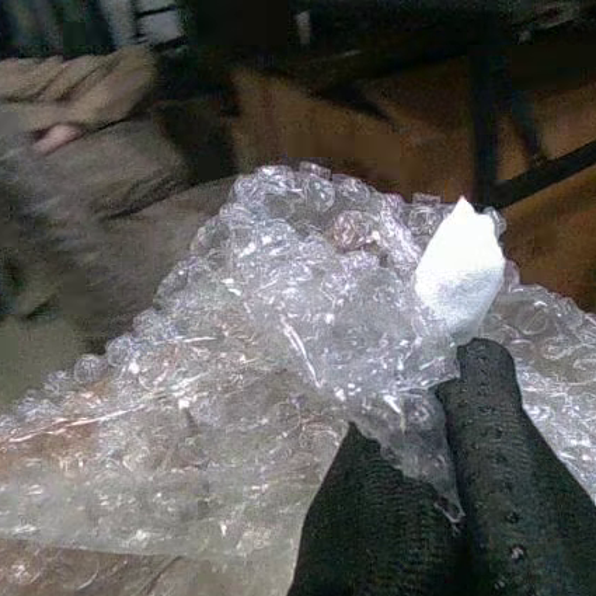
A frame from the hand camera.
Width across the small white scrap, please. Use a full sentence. A gripper closing on the small white scrap needs an opening of about 1.3 centimetres.
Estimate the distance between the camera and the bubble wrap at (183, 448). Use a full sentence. Seen from the camera, the bubble wrap at (183, 448) lies at a depth of 10.4 centimetres.
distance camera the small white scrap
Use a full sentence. The picture puts the small white scrap at a depth of 8.5 centimetres.
